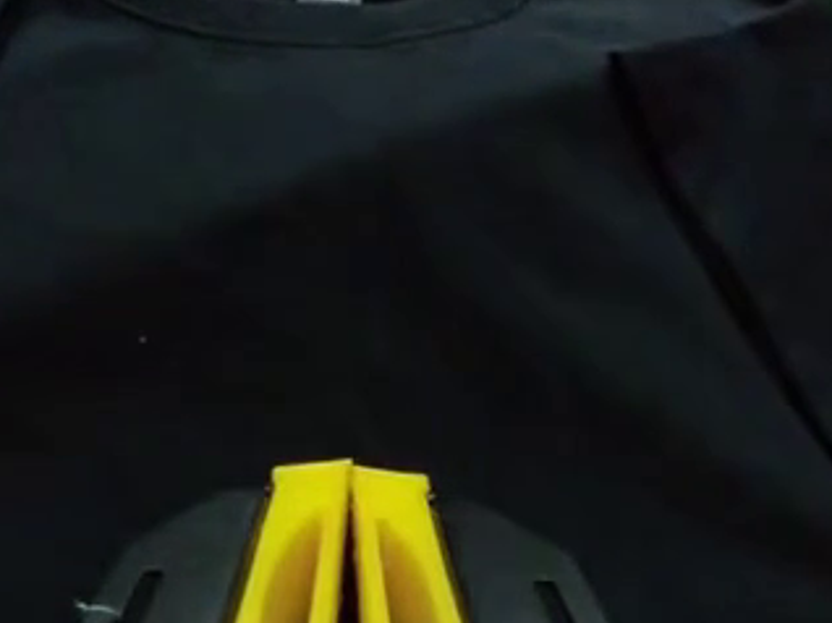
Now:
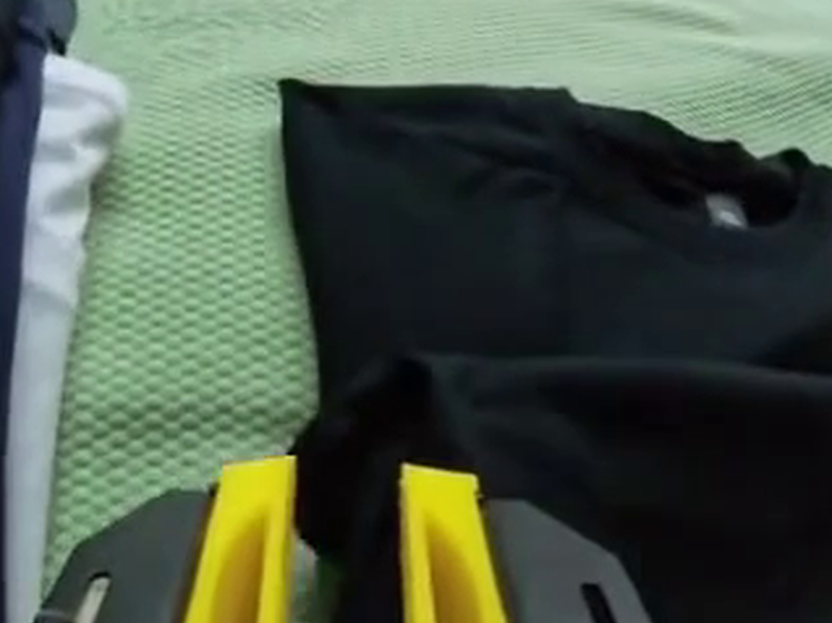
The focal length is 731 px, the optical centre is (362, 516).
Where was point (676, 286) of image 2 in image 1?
[173, 87]
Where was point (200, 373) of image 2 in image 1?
out of view
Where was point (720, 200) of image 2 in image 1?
out of view
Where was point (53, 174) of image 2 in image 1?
out of view
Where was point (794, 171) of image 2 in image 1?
out of view
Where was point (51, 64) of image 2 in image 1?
out of view
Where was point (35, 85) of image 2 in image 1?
out of view
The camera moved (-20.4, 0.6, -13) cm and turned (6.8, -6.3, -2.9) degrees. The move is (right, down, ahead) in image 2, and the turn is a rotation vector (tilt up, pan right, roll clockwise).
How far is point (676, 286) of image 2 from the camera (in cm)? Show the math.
Match in image 1: (173, 87)
Lens distortion: too large to triangulate
Depth by eye ≈ 36.9 cm
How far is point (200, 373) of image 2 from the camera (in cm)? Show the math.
Match in image 1: out of view, so can't triangulate
Depth by eye ≈ 31.0 cm
